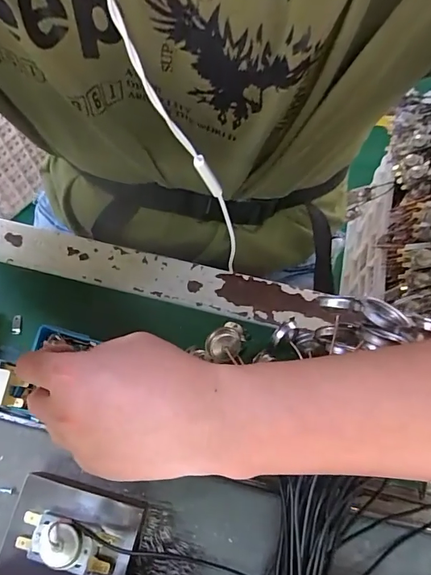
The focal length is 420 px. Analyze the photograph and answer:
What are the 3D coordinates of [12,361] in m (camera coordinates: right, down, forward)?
(-0.170, 0.063, 0.336)

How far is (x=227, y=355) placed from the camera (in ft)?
1.00

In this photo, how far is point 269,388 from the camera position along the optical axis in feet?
0.61

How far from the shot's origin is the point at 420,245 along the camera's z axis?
670mm

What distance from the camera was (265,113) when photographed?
0.25 meters

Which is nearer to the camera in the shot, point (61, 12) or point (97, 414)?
point (97, 414)

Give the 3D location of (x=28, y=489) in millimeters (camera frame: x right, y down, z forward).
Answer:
(-122, 131, 248)

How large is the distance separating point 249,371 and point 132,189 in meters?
0.24

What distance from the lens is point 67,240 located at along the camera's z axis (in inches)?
14.83

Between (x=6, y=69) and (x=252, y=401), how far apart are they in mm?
250

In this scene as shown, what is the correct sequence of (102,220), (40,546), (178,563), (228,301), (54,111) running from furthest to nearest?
(102,220) → (228,301) → (54,111) → (178,563) → (40,546)

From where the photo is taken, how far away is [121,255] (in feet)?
1.23

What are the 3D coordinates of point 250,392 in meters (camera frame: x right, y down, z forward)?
(0.016, 0.049, 0.188)

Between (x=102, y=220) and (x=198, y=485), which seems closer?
(x=198, y=485)

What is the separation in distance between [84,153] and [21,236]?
0.320 ft

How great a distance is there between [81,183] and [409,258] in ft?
1.63

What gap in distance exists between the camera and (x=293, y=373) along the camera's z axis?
19.0cm

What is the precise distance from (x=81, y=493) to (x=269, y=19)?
27.6cm

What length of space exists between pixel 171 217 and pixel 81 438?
224mm

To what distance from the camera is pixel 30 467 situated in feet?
0.91

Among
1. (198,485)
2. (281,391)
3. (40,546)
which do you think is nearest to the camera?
(281,391)

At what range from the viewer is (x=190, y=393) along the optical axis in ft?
0.64

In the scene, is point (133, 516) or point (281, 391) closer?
point (281, 391)
